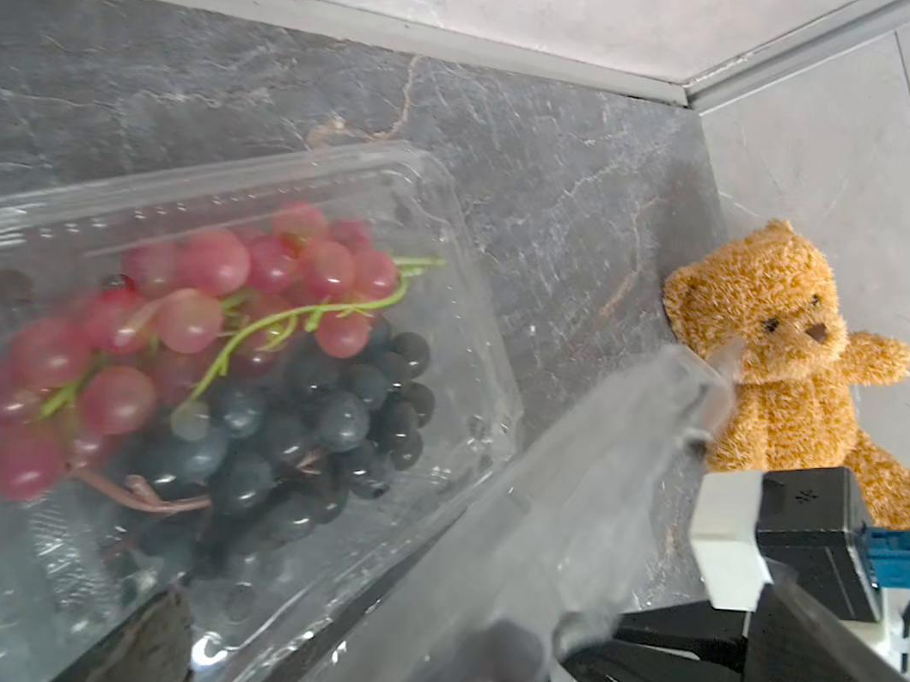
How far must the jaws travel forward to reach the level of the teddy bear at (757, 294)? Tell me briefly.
33.9 centimeters ahead.
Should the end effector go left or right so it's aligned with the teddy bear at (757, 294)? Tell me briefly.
Right, no doubt.
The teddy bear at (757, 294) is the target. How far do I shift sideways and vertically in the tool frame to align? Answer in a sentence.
Go 21.8 centimeters right and 10.9 centimeters down.
